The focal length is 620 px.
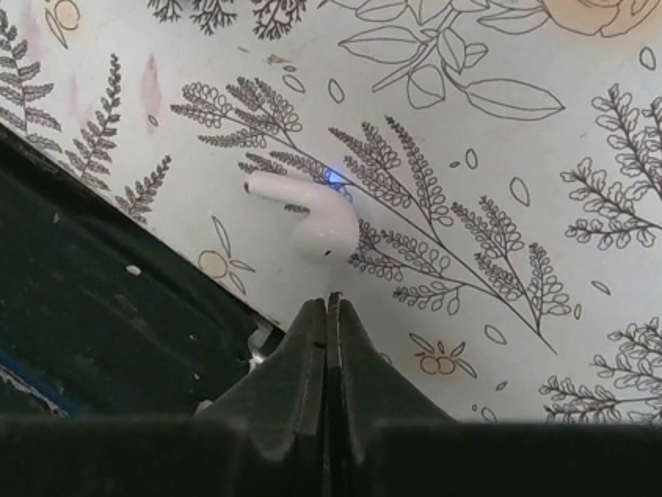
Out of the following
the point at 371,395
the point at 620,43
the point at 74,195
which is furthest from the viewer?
the point at 74,195

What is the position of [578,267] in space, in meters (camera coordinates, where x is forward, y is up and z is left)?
(0.141, -0.004, -0.057)

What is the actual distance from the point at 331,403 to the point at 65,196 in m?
0.120

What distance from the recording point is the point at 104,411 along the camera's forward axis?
19.7cm

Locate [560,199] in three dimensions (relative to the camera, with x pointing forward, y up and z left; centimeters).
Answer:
(13.7, 1.1, -5.1)

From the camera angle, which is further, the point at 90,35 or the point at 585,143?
the point at 90,35

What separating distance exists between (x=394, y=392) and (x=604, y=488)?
0.059 m

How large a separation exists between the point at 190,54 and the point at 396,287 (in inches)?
2.99

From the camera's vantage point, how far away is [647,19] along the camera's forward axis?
0.120 metres

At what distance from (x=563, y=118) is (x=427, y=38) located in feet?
0.111

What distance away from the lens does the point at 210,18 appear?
143mm

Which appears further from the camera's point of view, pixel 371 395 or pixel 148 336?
pixel 148 336

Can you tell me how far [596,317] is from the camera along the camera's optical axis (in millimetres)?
144

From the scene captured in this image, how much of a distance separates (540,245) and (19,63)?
0.141 meters

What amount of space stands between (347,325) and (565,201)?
0.186 ft

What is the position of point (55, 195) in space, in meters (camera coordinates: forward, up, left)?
(0.175, 0.015, 0.079)

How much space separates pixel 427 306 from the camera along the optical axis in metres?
0.154

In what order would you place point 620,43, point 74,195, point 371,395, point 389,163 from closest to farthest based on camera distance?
point 371,395 < point 620,43 < point 389,163 < point 74,195

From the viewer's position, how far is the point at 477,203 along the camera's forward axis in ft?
0.465

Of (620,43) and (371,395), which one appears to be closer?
(371,395)

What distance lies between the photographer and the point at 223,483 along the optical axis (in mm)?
35

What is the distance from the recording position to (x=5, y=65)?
0.534 feet

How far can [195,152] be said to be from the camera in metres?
0.157
